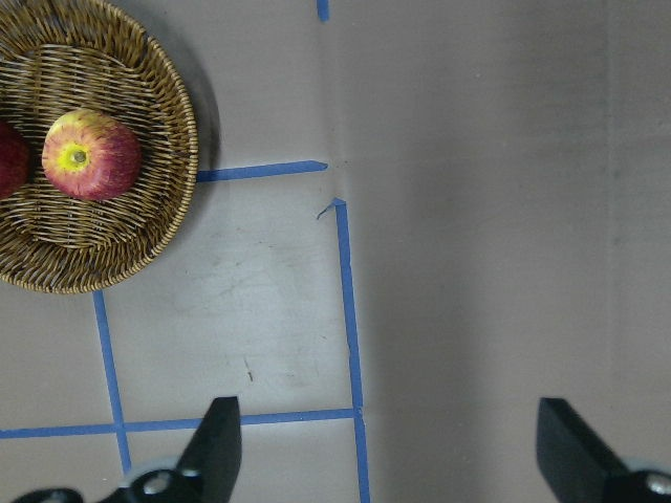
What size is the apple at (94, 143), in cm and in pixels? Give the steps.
Actual size ≈ 6.9 cm
Endpoints: (81, 198), (102, 113)
Size in the image = sqrt((102 - 81)^2 + (198 - 113)^2) = 88 px
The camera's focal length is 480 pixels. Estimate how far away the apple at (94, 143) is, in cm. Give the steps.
Depth = focal length * actual size / size in the image = 480 * 6.9 / 88 = 37.6 cm
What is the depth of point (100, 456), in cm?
47.9
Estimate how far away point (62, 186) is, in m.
0.375
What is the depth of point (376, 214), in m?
0.437
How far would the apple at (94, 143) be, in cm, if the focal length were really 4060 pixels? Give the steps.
Depth = focal length * actual size / size in the image = 4060 * 6.9 / 88 = 318.3 cm
